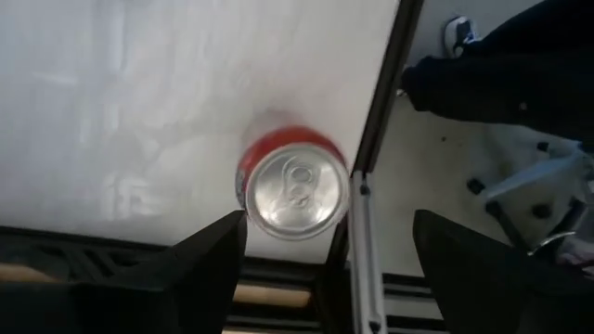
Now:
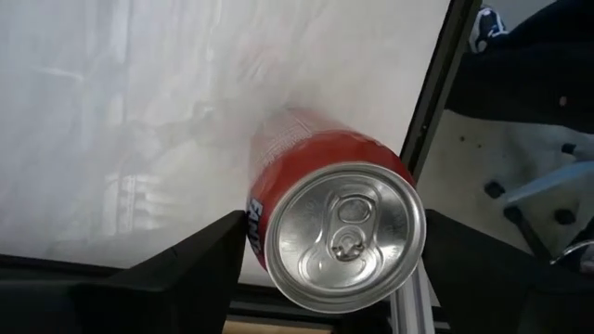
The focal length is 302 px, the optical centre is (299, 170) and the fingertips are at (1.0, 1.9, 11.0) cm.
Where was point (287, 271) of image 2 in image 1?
[263, 218]
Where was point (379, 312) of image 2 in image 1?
[344, 275]
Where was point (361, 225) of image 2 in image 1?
[306, 184]
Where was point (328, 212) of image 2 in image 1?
[285, 176]
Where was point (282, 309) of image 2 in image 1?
[269, 272]
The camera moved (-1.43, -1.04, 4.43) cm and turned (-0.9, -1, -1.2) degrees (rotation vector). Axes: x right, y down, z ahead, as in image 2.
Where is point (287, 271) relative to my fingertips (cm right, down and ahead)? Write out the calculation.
Match in image 1: (263, 218)
Lens distortion: small
With the camera's turn undone = (263, 218) rotated by (0.9, 1, 1.2) degrees = (267, 212)
Parallax in y = 212 - 271 = -59 px
Pixels from centre = 212 - 170 = 42 px
Depth = (focal length * move down - pixels from centre * move ahead) / parallax = (302 * (-1.04) - 42 * 4.43) / (-59) = (-314.08 - 186.06) / (-59) = -500.14 / (-59) = 8.5 cm
Right of the camera = (x - centre x) * depth / focal length = (287 - 299) * 8.5 / 302 = -0.3 cm
Down from the camera = (y - centre y) * depth / focal length = (271 - 170) * 8.5 / 302 = 2.8 cm
Offset = (right, down, depth) - fingertips = (-0.3, 2.8, 8.5) - (1.0, 1.9, 11.0) = (-1.3, 0.9, -2.5) cm
Between the fingers? maybe
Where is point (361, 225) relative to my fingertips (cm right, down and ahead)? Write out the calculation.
Match in image 1: (306, 184)
Lens distortion: small
With the camera's turn undone = (306, 184) rotated by (0.9, 1, 1.2) degrees = (311, 179)
Parallax in x = 311 - 361 = -50 px
Pixels from centre = 311 - 299 = 12 px
Depth = (focal length * move right - pixels from centre * move ahead) / parallax = (302 * (-1.43) - 12 * 4.43) / (-50) = (-431.86 - 53.16) / (-50) = -485.02 / (-50) = 9.7 cm
Right of the camera = (x - centre x) * depth / focal length = (361 - 299) * 9.7 / 302 = 2.0 cm
Down from the camera = (y - centre y) * depth / focal length = (225 - 170) * 9.7 / 302 = 1.8 cm
Offset = (right, down, depth) - fingertips = (2.0, 1.8, 9.7) - (1.0, 1.9, 11.0) = (1.0, -0.1, -1.3) cm
Between the fingers? yes
